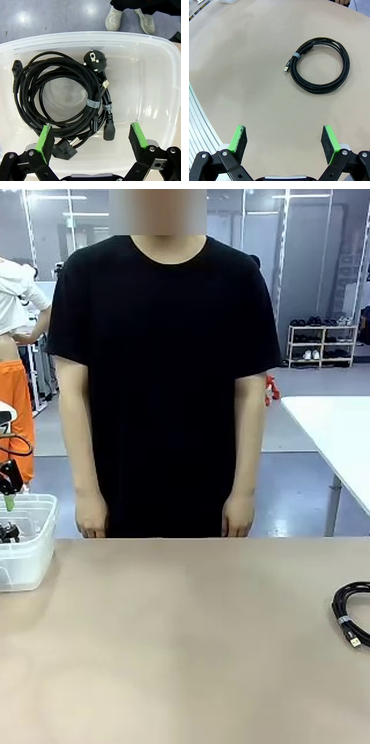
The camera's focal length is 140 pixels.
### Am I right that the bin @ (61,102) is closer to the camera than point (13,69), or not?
no

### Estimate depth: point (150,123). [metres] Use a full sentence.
Point (150,123) sits 0.23 metres from the camera.

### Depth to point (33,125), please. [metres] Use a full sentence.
The depth of point (33,125) is 0.23 metres.

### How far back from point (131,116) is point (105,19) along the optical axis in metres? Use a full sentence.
Along the viewing axis, point (105,19) lies beyond point (131,116) by 0.74 metres.

